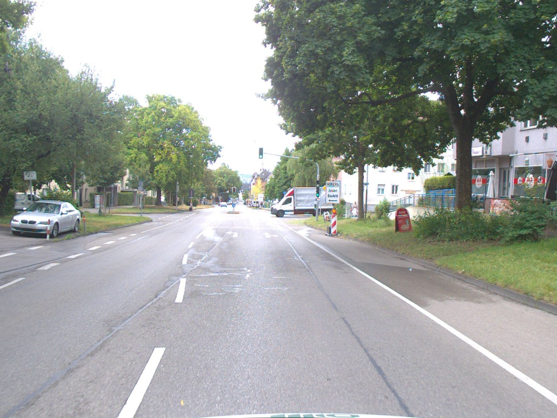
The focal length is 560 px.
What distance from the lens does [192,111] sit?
76.6 meters

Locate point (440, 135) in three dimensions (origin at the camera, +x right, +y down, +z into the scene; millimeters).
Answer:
(7600, -3277, 26281)

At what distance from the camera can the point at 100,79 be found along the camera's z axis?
30873 mm

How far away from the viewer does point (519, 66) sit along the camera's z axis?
14688mm

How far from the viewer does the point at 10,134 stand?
29.5m

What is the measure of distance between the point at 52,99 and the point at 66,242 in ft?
26.9

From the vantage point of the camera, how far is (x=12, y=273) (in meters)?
13.2

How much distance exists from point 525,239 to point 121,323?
39.8ft

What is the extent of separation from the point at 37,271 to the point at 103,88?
19.4 meters

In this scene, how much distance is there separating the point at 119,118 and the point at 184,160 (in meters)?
41.4

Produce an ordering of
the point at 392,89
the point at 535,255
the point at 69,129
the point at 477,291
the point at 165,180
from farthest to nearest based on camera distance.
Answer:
the point at 165,180, the point at 69,129, the point at 392,89, the point at 535,255, the point at 477,291

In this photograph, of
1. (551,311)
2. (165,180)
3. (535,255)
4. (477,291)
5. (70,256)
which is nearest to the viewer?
(551,311)

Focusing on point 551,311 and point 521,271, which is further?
point 521,271

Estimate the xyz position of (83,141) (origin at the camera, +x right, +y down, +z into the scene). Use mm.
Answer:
(-10496, -3454, 30367)

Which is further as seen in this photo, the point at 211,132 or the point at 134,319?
the point at 211,132

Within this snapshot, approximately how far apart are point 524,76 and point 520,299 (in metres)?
7.27

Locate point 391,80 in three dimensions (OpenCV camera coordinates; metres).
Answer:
(5.14, -5.57, 25.45)

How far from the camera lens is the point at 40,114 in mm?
27633

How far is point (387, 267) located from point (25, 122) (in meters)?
20.0

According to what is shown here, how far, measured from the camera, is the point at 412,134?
27.5 metres

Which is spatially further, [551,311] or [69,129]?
[69,129]

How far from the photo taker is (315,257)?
18231 millimetres

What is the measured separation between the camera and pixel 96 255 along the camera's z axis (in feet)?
58.6
